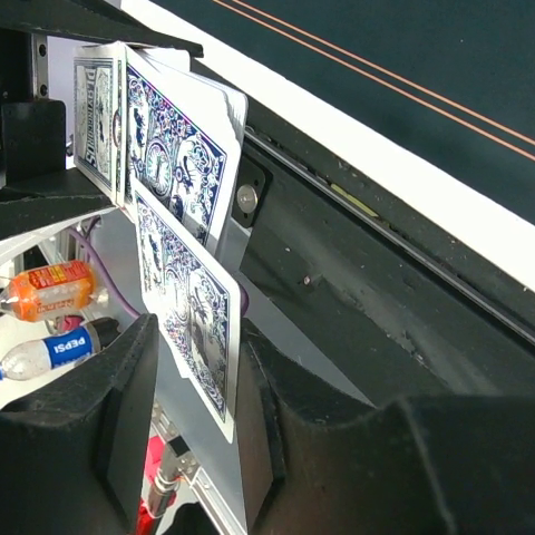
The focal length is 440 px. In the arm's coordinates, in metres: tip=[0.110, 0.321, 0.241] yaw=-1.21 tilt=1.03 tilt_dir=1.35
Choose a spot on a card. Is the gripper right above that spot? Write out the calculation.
Card: pixel (191, 292)
Where the gripper would land: (193, 321)
Gap right in the picture: about 0.000 m
Gap up in the picture: about 0.011 m
Picture right, in the arm's axes = (cos(yaw), sin(yaw)) = (cos(-1.21), sin(-1.21)) = (0.353, -0.936)
Picture up, in the arm's axes = (-sin(yaw), cos(yaw)) = (0.936, 0.353)
Move = gap right * picture right + gap up * picture up = 0.000 * (0.353, -0.936) + 0.011 * (0.936, 0.353) = (0.010, 0.004) m
New position = tip + move = (0.110, 0.321) + (0.010, 0.004) = (0.120, 0.325) m
Distance to move = sqrt(0.010^2 + 0.004^2) = 0.011 m
Lined up (within 0.02 m)? 0.011 < 0.02, so yes
